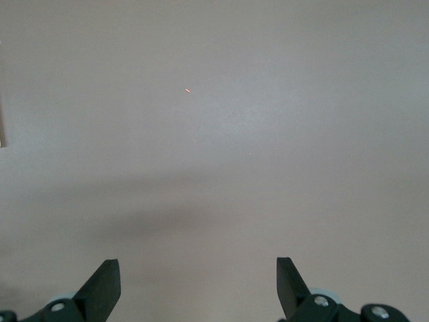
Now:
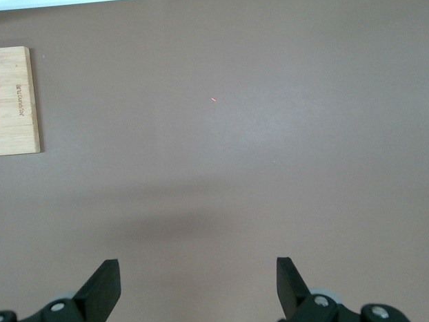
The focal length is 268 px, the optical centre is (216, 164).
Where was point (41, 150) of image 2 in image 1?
[2, 145]
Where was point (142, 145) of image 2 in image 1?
[113, 138]
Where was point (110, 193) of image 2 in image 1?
[80, 189]
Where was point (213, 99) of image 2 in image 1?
[187, 89]
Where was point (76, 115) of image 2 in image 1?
[40, 107]
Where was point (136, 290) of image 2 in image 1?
hidden
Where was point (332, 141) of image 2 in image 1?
[308, 132]
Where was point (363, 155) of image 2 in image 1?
[337, 146]
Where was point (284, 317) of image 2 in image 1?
on the gripper
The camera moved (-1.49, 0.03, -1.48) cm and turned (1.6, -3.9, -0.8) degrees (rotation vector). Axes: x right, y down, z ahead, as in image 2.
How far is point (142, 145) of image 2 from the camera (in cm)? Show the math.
Same point in image 1: (113, 138)
Lens distortion: small
Corrected for the turn = (113, 138) rotated by (-1.6, 3.9, 0.8) degrees = (134, 145)
Disparity in x = 134 - 142 = -8 px, too small to triangulate
Depth by eye: about 61.3 cm
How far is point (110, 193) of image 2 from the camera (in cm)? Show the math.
Same point in image 1: (80, 189)
Lens distortion: small
Corrected for the turn = (80, 189) rotated by (-1.6, 3.9, 0.8) degrees = (101, 194)
Disparity in x = 101 - 110 = -9 px, too small to triangulate
Depth by eye: about 62.2 cm
